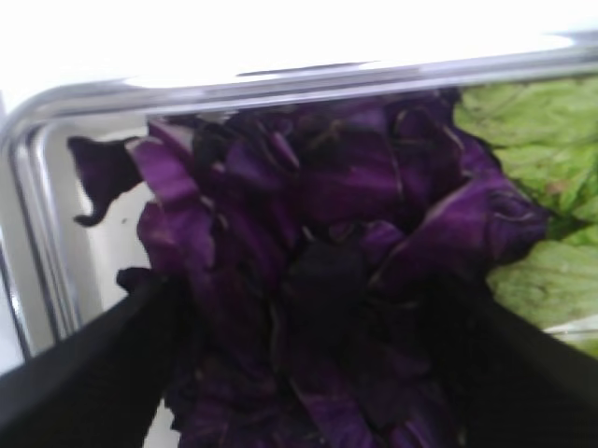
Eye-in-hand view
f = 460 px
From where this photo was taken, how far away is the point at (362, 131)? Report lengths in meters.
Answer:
0.101m
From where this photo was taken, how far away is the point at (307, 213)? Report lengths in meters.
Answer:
0.115m
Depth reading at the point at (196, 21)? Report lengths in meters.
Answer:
0.129m
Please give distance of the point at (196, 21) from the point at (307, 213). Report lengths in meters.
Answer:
0.063m
